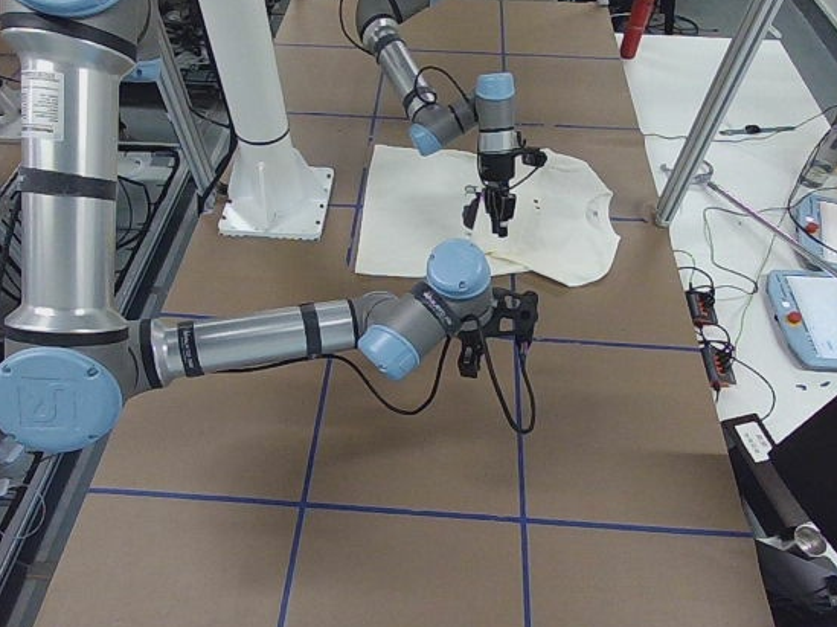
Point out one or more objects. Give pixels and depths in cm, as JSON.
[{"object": "aluminium frame post", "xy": [763, 16], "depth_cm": 101.1}, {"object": "red cylinder bottle", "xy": [641, 14], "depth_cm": 198.8}, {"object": "green strap wristwatch", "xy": [749, 128], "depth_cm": 187.0}]
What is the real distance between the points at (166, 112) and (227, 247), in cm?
32.4
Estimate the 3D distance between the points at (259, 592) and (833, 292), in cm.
150.7
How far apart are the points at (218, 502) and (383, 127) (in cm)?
118.7
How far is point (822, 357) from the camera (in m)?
1.304
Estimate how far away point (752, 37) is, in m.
1.043
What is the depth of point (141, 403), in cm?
114.3
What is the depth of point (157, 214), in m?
2.526
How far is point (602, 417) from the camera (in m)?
1.130
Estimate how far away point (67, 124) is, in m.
0.541
